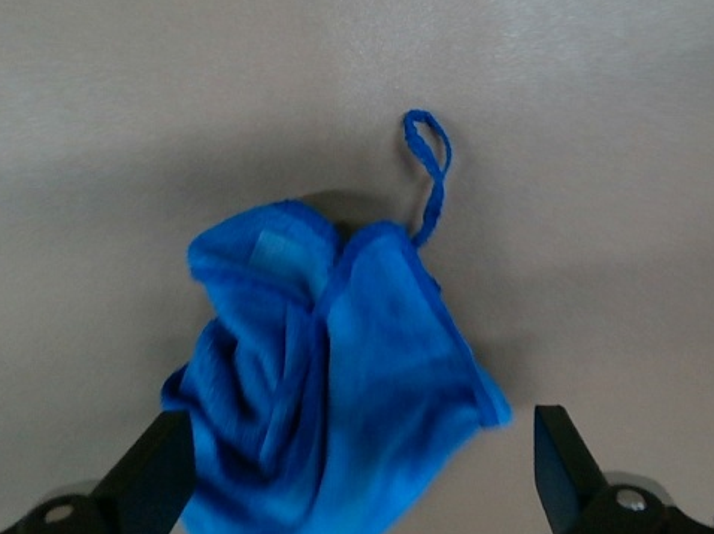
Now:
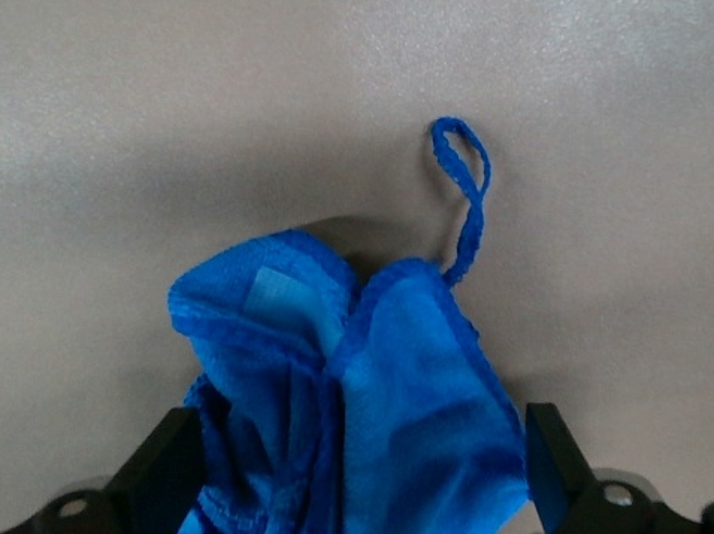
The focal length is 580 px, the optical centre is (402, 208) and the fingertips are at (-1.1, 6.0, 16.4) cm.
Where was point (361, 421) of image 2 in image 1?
[342, 350]
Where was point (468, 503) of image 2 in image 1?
[430, 427]
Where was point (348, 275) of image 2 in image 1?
[334, 235]
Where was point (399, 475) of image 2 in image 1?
[373, 398]
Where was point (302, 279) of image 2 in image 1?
[296, 239]
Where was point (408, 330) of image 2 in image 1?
[381, 280]
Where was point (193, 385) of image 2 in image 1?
[204, 329]
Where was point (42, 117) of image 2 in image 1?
[79, 104]
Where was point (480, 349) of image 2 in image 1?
[441, 301]
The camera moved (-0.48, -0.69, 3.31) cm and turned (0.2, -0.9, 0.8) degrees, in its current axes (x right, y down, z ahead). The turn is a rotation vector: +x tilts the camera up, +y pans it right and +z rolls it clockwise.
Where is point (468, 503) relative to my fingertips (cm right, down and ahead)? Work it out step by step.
Same point in image 1: (430, 427)
Lens distortion: small
Without the rotation = (430, 427) rotated by (-0.2, 0.9, -0.8) degrees = (442, 429)
Parallax in y = 429 - 503 = -74 px
Pixels from centre = 429 - 208 = 221 px
Depth = (focal length × move down - pixels from centre × move ahead) / parallax = (580 × (-0.69) - 221 × 3.31) / (-74) = (-400.2 - 731.51) / (-74) = -1131.71 / (-74) = 15.3 cm
Right of the camera = (x - centre x) × depth / focal length = (468 - 402) × 15.3 / 580 = 1.7 cm
Down from the camera = (y - centre y) × depth / focal length = (503 - 208) × 15.3 / 580 = 7.8 cm
Offset = (right, down, depth) - fingertips = (1.7, 7.8, 15.3) - (-1.1, 6.0, 16.4) = (2.8, 1.8, -1.1) cm
Between the fingers? maybe
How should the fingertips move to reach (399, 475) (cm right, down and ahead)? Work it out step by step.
Same point in image 1: (373, 398)
Lens distortion: small
Without the rotation = (373, 398) rotated by (-0.2, 0.9, -0.8) degrees = (385, 400)
Parallax in y = 400 - 475 = -75 px
Pixels from centre = 400 - 208 = 192 px
Depth = (focal length × move down - pixels from centre × move ahead) / parallax = (580 × (-0.69) - 192 × 3.31) / (-75) = (-400.2 - 635.52) / (-75) = -1035.72 / (-75) = 13.8 cm
Right of the camera = (x - centre x) × depth / focal length = (399 - 402) × 13.8 / 580 = -0.1 cm
Down from the camera = (y - centre y) × depth / focal length = (475 - 208) × 13.8 / 580 = 6.4 cm
Offset = (right, down, depth) - fingertips = (-0.1, 6.4, 13.8) - (-1.1, 6.0, 16.4) = (1.0, 0.4, -2.6) cm
Between the fingers? maybe
